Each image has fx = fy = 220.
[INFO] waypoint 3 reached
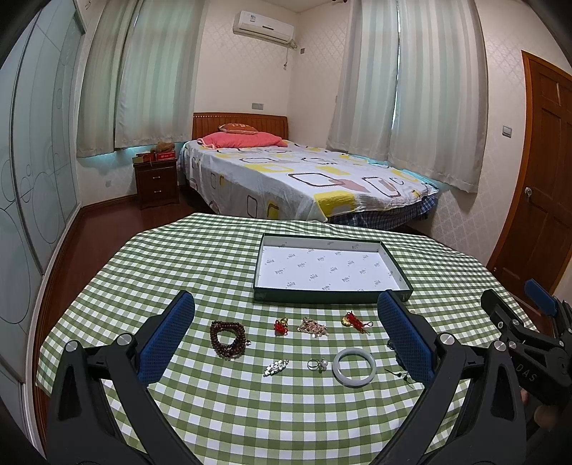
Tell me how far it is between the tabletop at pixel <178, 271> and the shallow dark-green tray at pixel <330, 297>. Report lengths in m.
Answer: Approximately 0.327m.
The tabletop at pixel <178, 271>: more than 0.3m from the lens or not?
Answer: Yes.
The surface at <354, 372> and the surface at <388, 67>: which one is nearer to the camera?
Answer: The surface at <354, 372>.
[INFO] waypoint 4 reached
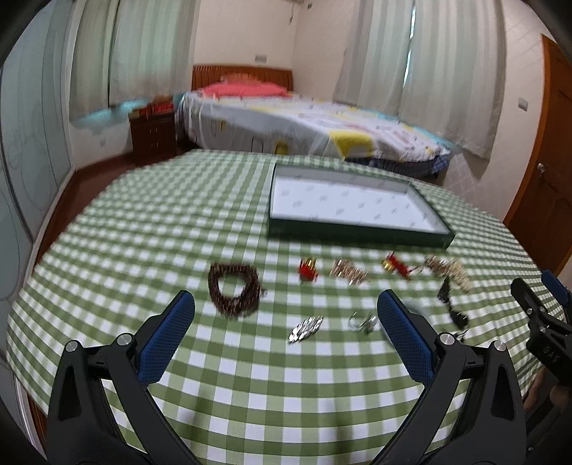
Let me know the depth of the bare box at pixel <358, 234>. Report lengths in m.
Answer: Approximately 0.308m.
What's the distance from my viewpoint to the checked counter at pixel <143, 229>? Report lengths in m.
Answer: Approximately 0.291m.
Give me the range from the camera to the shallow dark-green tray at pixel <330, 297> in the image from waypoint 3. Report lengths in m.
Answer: Approximately 0.393m.
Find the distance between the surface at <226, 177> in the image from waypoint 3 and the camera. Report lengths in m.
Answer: Approximately 1.288m.
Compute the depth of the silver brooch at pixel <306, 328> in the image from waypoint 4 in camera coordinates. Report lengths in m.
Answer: Approximately 0.202m.
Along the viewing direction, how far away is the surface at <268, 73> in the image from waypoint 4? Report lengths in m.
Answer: Approximately 2.288m.
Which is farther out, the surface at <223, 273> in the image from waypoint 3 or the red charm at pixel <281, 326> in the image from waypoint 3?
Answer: The surface at <223, 273> in the image from waypoint 3.
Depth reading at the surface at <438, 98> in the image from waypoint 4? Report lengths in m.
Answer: Approximately 1.194m.
